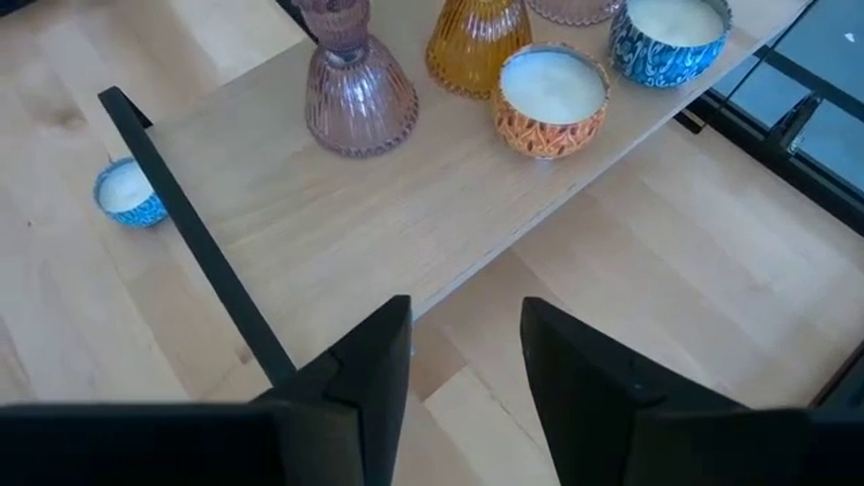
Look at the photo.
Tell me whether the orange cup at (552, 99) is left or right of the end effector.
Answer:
Right.
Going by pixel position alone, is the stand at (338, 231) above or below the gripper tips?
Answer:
Above.
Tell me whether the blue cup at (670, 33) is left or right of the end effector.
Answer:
Right.
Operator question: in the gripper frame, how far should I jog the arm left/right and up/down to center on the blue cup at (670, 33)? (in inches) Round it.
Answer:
Right 5 inches and up 3 inches.
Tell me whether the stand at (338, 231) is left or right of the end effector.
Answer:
Left.
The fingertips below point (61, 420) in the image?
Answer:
No.
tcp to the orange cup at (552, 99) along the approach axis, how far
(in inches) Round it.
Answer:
6 inches.
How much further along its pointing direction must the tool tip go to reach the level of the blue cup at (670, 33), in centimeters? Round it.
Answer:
17 centimeters.
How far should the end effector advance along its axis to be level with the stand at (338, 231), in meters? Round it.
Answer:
0.13 meters.
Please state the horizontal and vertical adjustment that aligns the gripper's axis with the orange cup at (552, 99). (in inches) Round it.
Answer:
Right 2 inches and up 2 inches.
